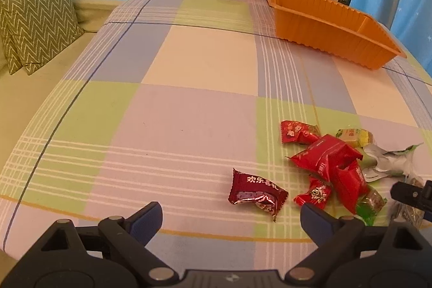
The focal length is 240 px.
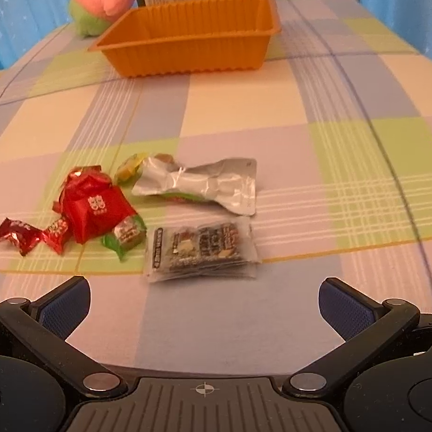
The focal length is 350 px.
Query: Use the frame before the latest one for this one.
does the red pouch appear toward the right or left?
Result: right
